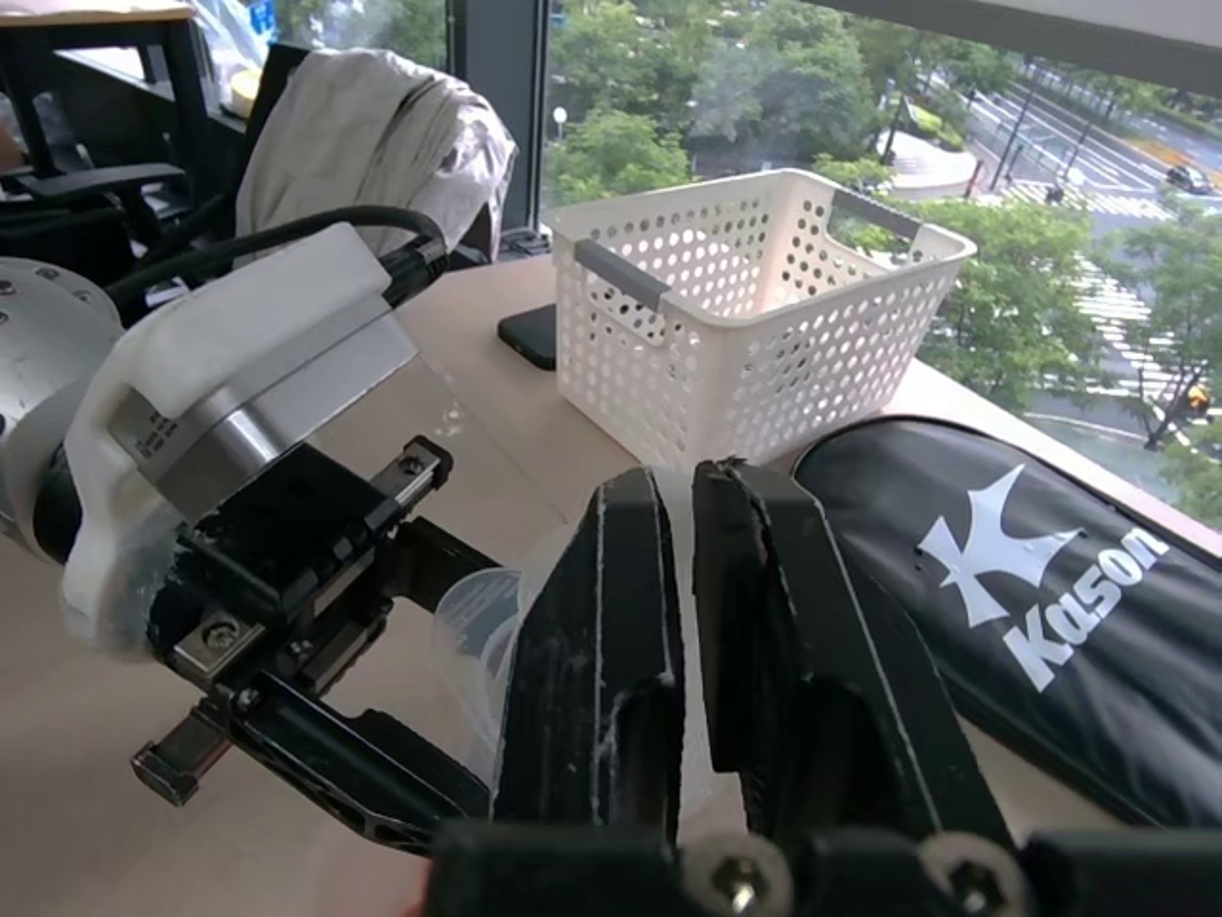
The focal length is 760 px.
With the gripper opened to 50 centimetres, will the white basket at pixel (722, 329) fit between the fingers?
yes
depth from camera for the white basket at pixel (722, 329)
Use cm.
36.7 centimetres
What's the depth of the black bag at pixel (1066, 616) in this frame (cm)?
34.3 centimetres
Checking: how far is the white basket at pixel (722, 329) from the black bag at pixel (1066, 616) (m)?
0.207 metres
